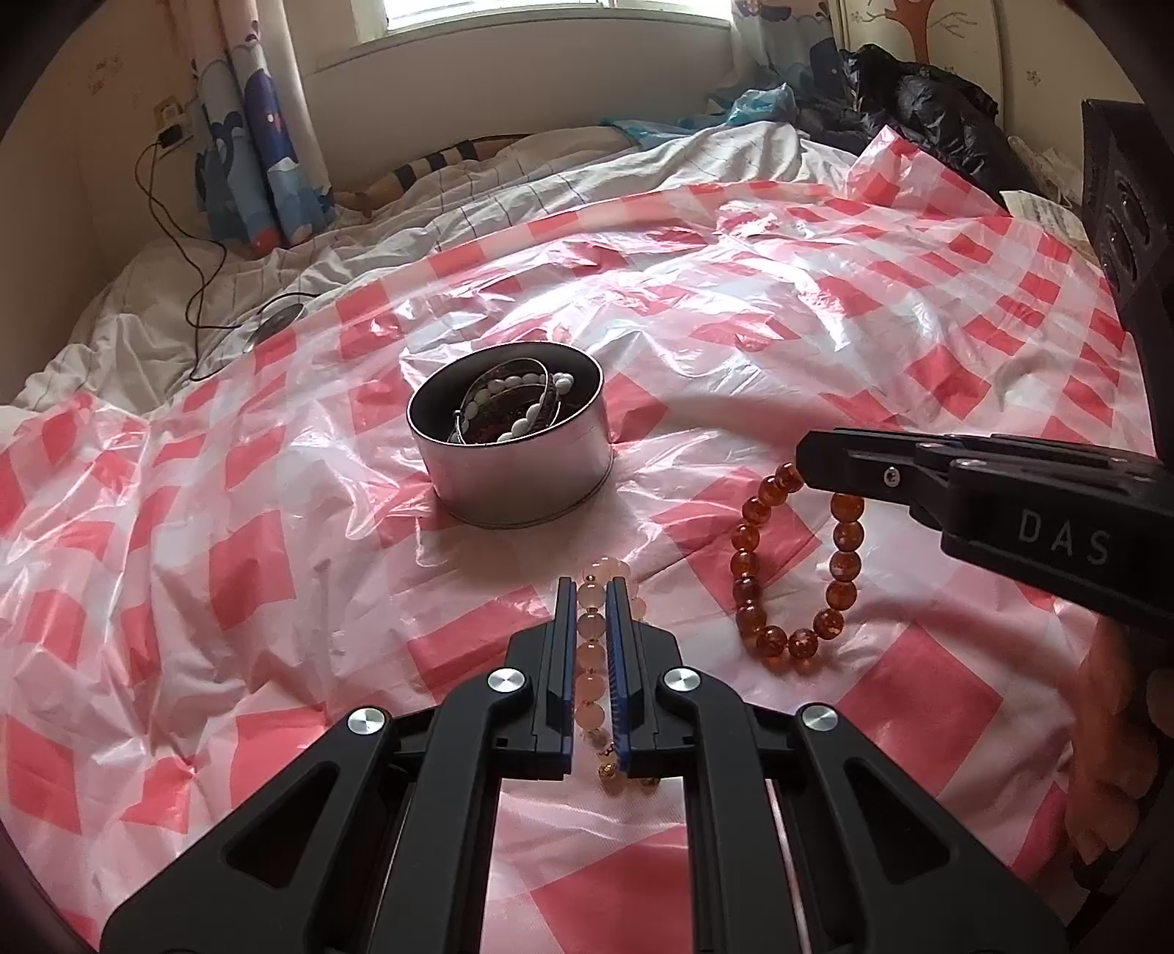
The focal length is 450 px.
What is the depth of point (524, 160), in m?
0.73
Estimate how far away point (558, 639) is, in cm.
9.5
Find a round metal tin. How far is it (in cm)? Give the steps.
Pixel: (514, 470)
Opposite edges: (421, 456), (606, 415)
Size in the image = √((606 - 421)² + (456 - 415)²) = 189 px
Real size ≈ 8.6 cm
Distance from the camera = focal length · real size / size in the image = 450 · 8.6 / 189 = 20.5 cm
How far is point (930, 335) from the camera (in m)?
0.26
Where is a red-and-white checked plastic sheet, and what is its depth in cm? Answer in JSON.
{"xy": [221, 558], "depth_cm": 18.9}
